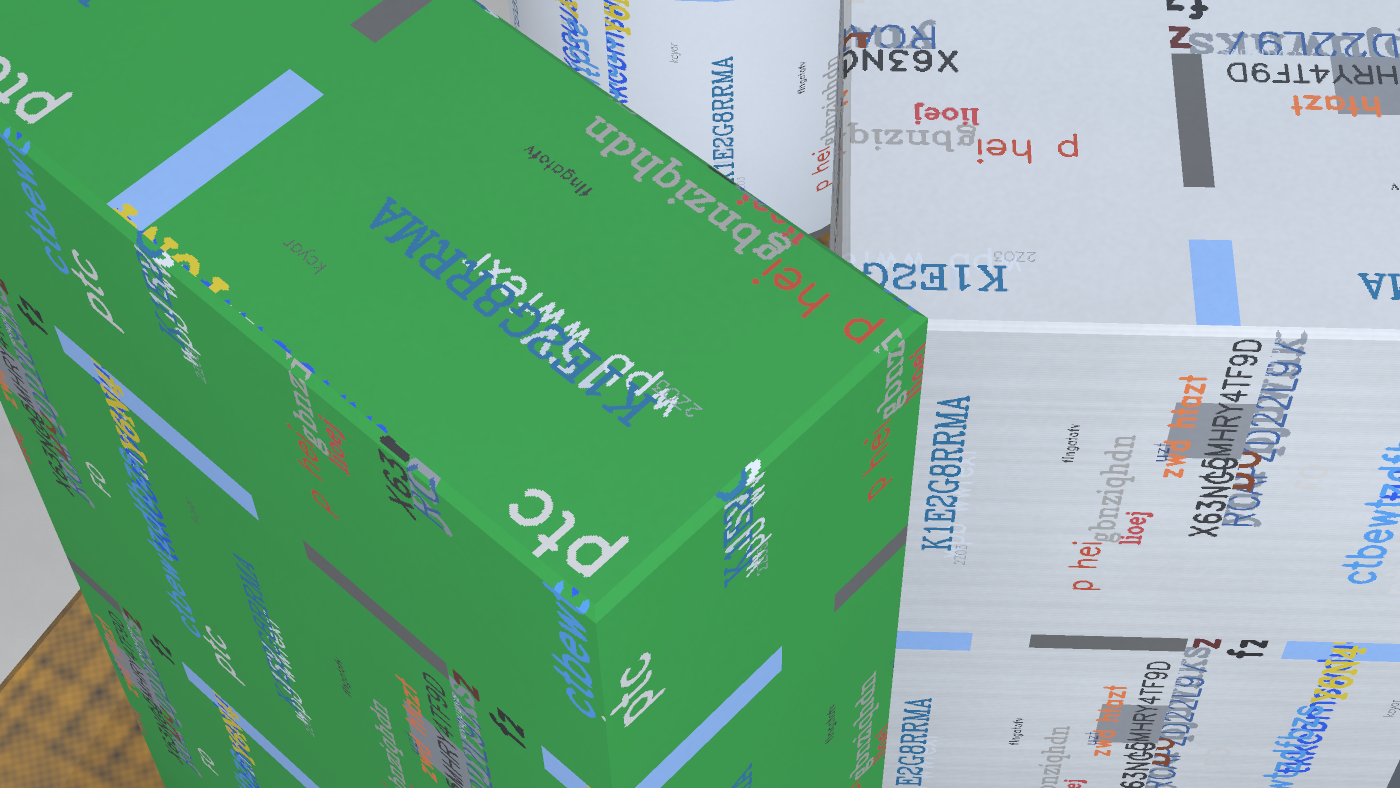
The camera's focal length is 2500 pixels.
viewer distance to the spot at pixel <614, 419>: 18.9 centimeters.
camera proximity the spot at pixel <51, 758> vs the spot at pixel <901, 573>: The spot at pixel <901, 573>.
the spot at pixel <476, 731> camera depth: 21.9 centimeters.
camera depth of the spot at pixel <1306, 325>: 24.5 centimeters.
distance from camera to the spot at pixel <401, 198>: 20.2 centimeters.
